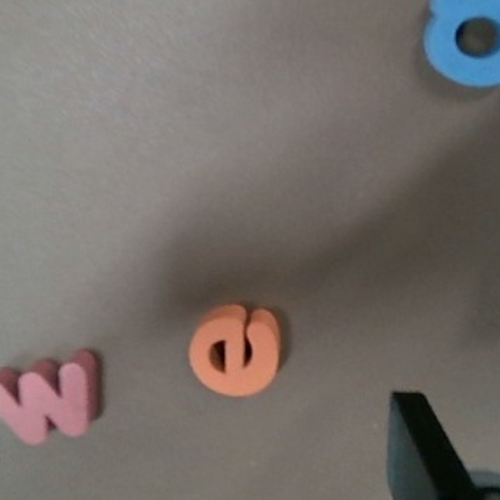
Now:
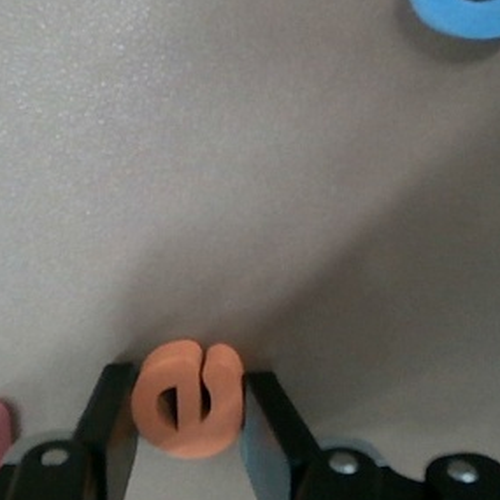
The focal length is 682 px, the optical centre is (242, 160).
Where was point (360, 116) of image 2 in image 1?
[383, 139]
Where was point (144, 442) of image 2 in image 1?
[199, 384]
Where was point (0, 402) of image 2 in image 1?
[88, 352]
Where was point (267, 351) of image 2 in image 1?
[299, 314]
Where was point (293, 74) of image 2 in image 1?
[333, 105]
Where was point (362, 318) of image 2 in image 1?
[378, 294]
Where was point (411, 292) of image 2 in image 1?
[417, 275]
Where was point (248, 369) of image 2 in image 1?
[287, 331]
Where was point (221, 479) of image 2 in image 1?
[263, 417]
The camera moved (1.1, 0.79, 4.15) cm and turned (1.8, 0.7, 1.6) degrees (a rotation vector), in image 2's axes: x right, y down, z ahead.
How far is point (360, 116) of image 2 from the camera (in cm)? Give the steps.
Same point in image 1: (383, 139)
Lens distortion: small
Without the rotation = (383, 139) rotated by (-1.8, -0.7, -1.6) degrees = (374, 157)
Disparity in y = 157 - 116 = 41 px
Pixels from centre = 157 - 160 = -3 px
Depth = (focal length * move down - pixels from centre * move ahead) / disparity = (682 * 0.79 - (-3) * 4.15) / 41 = (538.78 - (-12.45)) / 41 = 551.23 / 41 = 13.4 cm
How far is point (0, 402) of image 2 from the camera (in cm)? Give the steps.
Same point in image 1: (88, 352)
Lens distortion: small
Without the rotation = (88, 352) rotated by (-1.8, -0.7, -1.6) degrees = (84, 380)
Disparity in x = 84 - 0 = 84 px
Pixels from centre = 84 - 242 = -158 px
Depth = (focal length * move right - pixels from centre * move ahead) / disparity = (682 * 1.1 - (-158) * 4.15) / 84 = (750.2 - (-655.7)) / 84 = 1405.9 / 84 = 16.7 cm
